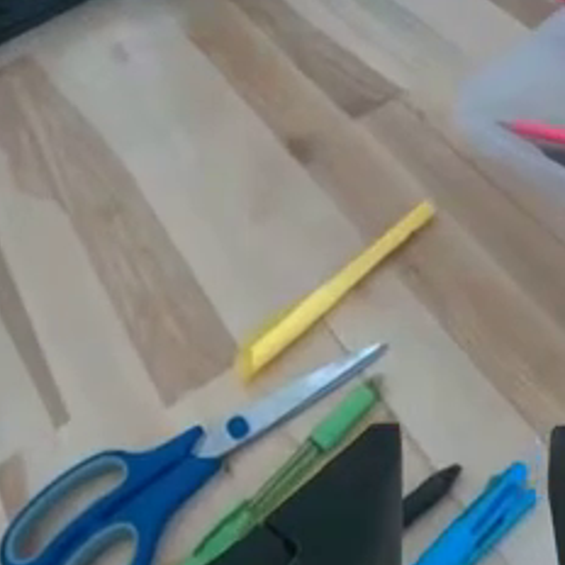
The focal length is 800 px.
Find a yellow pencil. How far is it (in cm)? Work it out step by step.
Location: (283, 329)
Edges: (238, 368), (431, 203)
Span in pixels = √((431 − 238)² + (368 − 203)²) = 254 px
Real span ≈ 13.5 cm
Distance from the camera = focal length × real span / span in pixels = 800 × 13.5 / 254 = 42.5 cm
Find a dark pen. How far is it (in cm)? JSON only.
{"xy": [424, 498], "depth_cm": 33.6}
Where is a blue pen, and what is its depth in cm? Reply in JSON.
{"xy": [505, 500], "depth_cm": 32.4}
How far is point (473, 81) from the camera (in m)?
0.455
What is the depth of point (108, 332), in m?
0.429
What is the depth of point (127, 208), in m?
0.484
